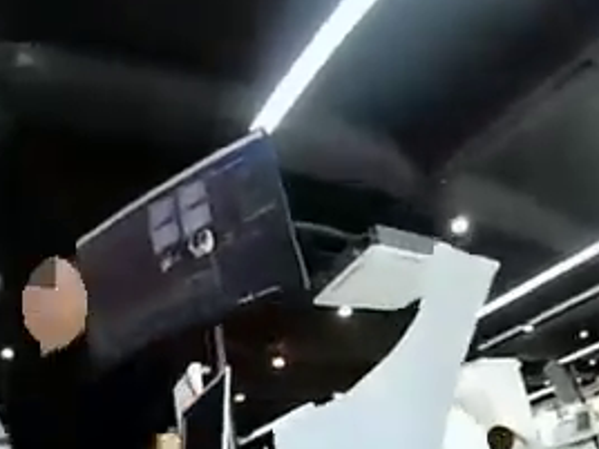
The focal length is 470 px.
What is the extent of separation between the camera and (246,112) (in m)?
2.717

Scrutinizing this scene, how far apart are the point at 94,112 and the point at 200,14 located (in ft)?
2.752

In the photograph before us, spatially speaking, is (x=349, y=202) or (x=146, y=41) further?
(x=349, y=202)

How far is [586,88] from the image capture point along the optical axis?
2596 mm

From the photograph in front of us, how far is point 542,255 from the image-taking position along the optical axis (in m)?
4.111

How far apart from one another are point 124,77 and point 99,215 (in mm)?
1154

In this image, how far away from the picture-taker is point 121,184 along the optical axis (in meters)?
2.997

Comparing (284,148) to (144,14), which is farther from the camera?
(284,148)

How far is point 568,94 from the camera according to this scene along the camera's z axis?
8.711 ft

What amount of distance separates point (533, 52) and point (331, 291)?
7.683 ft

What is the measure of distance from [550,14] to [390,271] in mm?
2213

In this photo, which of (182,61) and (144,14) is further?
(182,61)

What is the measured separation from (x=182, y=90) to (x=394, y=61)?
3.847ft

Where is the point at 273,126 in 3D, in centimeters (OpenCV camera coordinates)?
(-13.6, -48.2, 227.4)

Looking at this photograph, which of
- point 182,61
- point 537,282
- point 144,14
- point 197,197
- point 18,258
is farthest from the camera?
point 537,282

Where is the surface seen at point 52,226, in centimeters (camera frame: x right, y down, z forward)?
(-184.1, -8.2, 317.4)

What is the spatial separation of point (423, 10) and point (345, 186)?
137.9cm

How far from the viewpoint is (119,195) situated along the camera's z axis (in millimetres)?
3068

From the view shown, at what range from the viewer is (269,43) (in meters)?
2.386

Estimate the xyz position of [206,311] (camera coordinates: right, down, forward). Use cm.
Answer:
(-18.7, 16.5, 91.5)

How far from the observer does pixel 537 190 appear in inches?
133.63

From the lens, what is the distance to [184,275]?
95.8cm

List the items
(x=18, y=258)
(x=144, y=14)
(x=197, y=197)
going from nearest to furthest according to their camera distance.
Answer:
(x=197, y=197), (x=144, y=14), (x=18, y=258)
